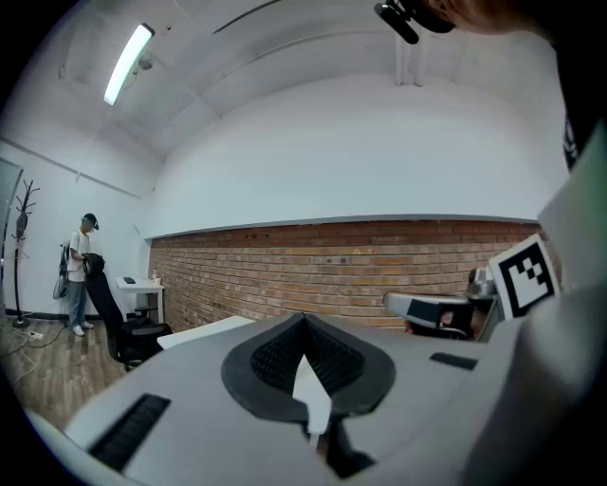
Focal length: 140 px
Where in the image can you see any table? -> [204, 329]
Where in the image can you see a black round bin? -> not in this picture
